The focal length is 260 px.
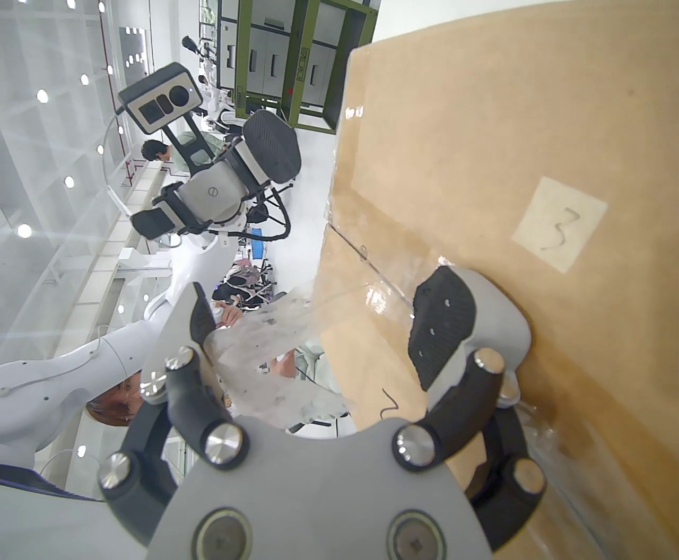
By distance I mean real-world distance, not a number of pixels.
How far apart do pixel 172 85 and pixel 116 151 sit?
6.869m

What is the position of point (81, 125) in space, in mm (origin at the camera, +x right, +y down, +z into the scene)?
(-4470, -2623, 4290)

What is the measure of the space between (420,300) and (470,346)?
28mm

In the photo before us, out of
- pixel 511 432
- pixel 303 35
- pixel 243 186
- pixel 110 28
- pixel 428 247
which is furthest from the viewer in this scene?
pixel 110 28

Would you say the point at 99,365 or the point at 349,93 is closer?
the point at 349,93

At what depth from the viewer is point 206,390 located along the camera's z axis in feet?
0.234

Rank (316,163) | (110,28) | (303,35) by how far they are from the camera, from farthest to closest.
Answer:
(110,28) > (316,163) > (303,35)

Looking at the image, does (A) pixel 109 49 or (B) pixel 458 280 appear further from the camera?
(A) pixel 109 49

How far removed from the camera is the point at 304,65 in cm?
128.3

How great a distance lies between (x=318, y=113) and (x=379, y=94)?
1.889 m

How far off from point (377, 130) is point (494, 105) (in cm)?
6.8

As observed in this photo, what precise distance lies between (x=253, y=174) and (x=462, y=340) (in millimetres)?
217

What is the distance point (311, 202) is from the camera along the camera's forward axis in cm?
258.4

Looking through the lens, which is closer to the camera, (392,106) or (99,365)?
(392,106)

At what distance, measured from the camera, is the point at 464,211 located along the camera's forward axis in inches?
3.74

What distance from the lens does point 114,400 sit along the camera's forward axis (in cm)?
73.3

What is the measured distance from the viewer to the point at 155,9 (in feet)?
12.866

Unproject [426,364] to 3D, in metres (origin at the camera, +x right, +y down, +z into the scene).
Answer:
(0.034, 0.033, 0.085)

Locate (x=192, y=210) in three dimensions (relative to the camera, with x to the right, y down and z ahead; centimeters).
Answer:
(-12.5, -5.5, 23.4)

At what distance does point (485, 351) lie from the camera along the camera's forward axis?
69 millimetres

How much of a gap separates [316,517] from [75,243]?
6.315 metres

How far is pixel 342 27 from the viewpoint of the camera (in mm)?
1333

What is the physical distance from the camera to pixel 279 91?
1603mm
